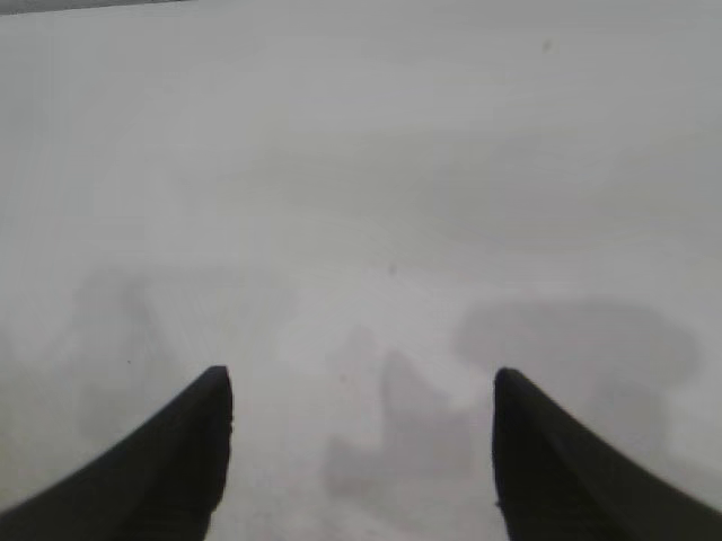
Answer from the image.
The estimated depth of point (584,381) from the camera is 231mm.
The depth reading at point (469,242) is 261mm.
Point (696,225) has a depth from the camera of 237mm.
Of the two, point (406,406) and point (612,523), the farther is point (406,406).
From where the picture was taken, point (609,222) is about 247mm away.
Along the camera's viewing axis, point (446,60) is 292mm out.
